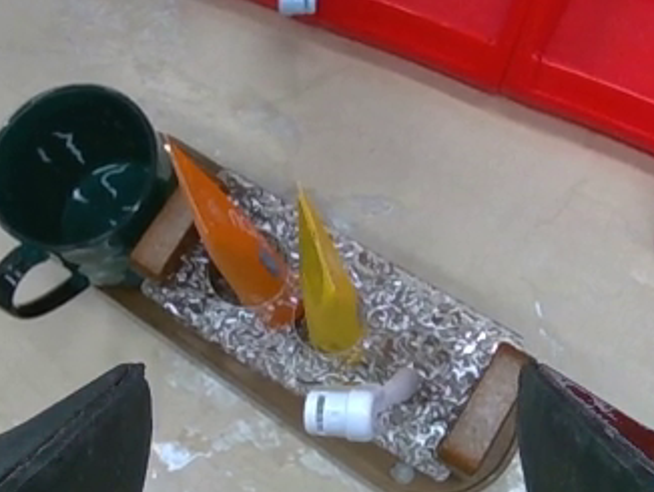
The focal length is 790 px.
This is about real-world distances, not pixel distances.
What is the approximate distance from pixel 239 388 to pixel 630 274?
0.235 meters

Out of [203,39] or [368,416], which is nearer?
[368,416]

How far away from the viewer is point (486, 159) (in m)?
0.486

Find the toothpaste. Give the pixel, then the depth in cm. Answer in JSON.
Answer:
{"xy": [227, 237], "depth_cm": 31.1}

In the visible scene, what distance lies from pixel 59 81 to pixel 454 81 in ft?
0.867

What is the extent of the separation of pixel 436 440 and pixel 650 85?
27.6 centimetres

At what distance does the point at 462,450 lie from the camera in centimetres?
33.4

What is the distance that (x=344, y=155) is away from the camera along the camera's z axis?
0.498 meters

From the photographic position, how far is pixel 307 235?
11.65 inches

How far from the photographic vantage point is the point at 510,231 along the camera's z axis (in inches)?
18.51

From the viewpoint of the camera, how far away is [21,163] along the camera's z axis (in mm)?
415

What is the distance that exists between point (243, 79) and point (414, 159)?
0.413 feet

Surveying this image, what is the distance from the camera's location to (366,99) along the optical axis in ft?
1.670

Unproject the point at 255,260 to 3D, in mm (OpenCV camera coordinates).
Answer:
(-30, 6, 339)

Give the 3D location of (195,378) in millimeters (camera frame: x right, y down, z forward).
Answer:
(-78, 78, 465)

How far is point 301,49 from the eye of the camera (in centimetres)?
52.6

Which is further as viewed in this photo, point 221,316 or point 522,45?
point 522,45

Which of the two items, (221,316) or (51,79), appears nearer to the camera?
(221,316)
